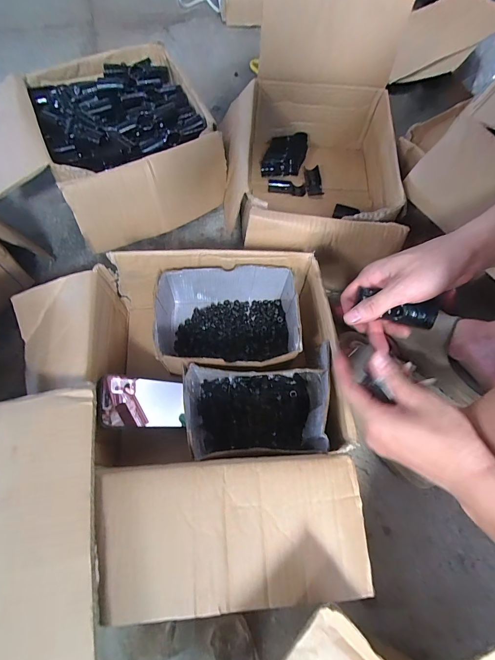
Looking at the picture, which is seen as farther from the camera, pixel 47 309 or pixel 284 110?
pixel 284 110

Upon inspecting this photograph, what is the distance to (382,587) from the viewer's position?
435mm

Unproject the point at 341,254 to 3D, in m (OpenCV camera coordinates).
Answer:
(0.159, -0.128, 0.553)

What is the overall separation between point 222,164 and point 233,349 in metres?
0.385

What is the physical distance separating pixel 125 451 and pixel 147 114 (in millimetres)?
617

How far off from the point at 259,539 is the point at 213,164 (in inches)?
24.83

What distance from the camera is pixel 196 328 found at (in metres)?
0.544

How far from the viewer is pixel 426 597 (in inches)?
16.89

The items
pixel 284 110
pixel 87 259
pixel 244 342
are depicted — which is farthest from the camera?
pixel 284 110

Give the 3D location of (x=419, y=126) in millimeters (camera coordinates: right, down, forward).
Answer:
(340, -402, 655)

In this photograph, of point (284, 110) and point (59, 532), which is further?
point (284, 110)

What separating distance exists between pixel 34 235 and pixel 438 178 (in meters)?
0.738

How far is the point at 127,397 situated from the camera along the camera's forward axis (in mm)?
426

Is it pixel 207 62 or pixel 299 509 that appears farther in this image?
pixel 207 62

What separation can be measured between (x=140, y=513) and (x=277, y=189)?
65.7cm

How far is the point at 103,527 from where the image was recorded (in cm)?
31.2

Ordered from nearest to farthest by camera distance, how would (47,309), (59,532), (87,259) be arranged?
(59,532) < (47,309) < (87,259)

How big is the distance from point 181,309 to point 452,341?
0.436 metres

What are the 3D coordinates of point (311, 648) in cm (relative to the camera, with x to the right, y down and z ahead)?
(5.3, 26.7, 26.3)

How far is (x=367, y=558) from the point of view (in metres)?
0.336

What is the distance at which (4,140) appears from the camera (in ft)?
1.904

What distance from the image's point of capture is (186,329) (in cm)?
54.8

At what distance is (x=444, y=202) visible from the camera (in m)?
0.546
